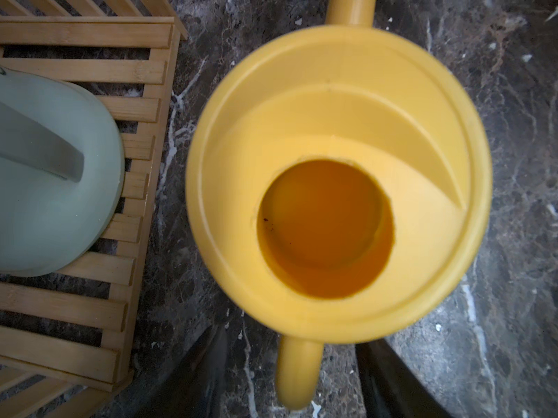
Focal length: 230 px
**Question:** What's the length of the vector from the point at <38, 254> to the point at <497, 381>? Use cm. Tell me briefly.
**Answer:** 32.1 cm or so.

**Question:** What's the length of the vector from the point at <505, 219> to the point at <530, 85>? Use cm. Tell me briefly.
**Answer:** 10.2 cm or so.

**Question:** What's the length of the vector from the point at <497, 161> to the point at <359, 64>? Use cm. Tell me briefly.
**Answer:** 18.2 cm or so.

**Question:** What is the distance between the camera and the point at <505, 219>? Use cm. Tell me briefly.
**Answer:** That's 16.6 cm.

